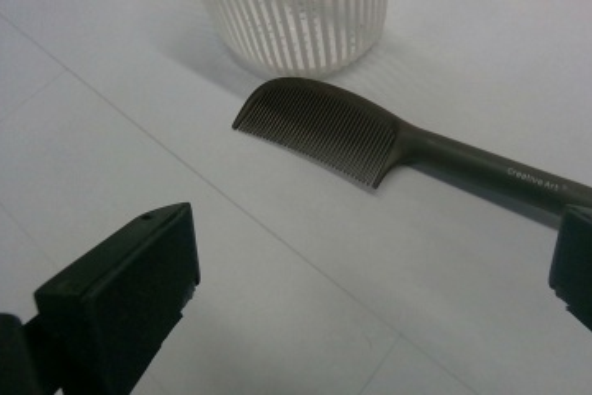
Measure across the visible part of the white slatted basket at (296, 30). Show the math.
Actual span ≈ 10.4 cm
Edges: (222, 39), (377, 39)
Apparent span = 377 - 222 = 155 px
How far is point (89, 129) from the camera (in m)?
0.244
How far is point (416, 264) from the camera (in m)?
0.187
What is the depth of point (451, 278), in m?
0.183
